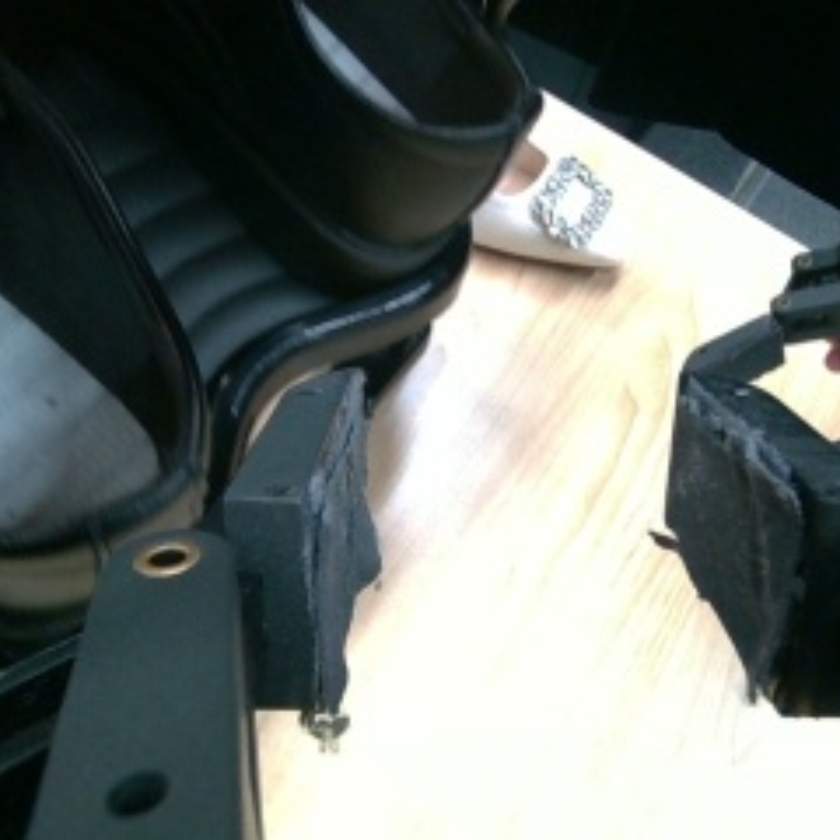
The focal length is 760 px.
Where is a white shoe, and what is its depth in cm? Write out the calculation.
Location: (551, 222)
Endpoints: (543, 262), (568, 160)
Size in the image = √((568 − 543)² + (262 − 160)²) = 105 px
True size ≈ 6.3 cm
Depth = focal length × true size / size in the image = 760 × 6.3 / 105 = 45.6 cm
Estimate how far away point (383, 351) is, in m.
0.393
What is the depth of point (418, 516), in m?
0.366
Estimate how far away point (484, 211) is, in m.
0.435
